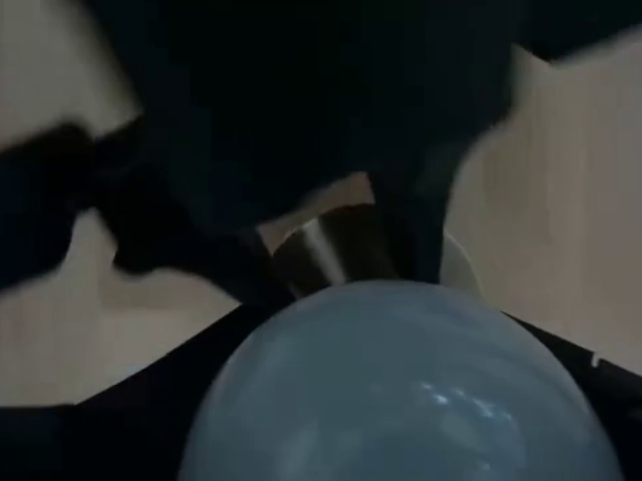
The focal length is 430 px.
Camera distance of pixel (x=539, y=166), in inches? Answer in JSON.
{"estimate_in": 7.4}
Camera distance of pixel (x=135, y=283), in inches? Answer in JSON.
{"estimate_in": 7.9}
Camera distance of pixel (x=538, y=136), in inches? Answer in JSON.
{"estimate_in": 7.4}
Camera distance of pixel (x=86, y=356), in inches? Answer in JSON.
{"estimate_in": 8.0}
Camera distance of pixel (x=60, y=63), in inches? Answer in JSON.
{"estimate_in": 7.9}
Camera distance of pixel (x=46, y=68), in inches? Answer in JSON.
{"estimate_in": 7.9}
